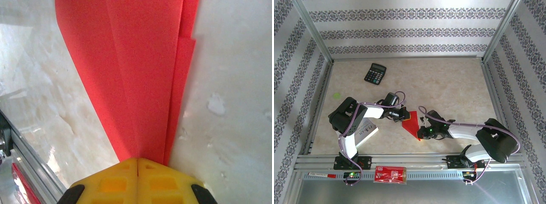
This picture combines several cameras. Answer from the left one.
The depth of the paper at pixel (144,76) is 7.8 cm.
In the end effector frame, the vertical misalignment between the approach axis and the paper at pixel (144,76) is 5.0 cm up.
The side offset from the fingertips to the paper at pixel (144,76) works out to 0.3 cm right.
